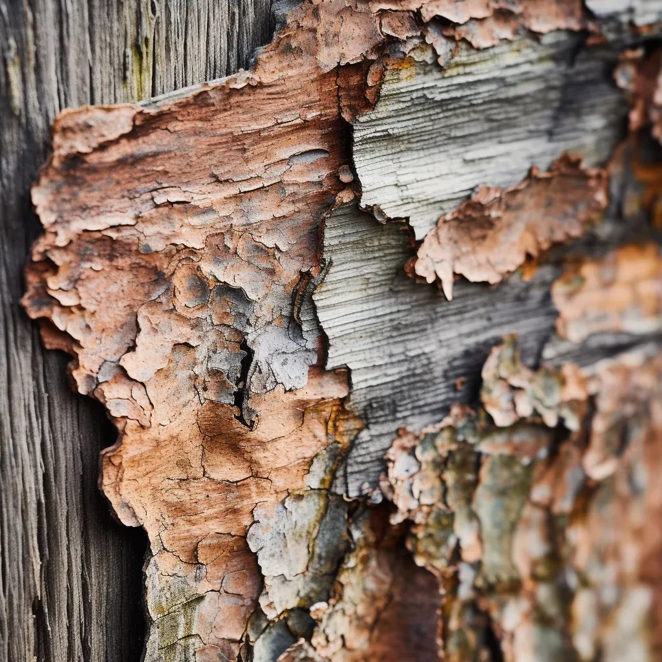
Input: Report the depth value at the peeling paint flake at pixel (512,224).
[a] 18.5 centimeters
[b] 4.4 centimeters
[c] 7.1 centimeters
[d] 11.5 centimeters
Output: [a]
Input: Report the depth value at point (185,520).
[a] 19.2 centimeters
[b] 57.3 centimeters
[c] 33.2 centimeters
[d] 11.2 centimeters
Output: [a]
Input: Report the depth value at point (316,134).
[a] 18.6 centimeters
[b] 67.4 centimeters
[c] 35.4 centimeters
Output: [a]
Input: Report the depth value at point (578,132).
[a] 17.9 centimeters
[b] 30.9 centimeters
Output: [a]
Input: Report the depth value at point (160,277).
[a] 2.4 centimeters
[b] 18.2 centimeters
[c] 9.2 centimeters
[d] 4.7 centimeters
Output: [b]
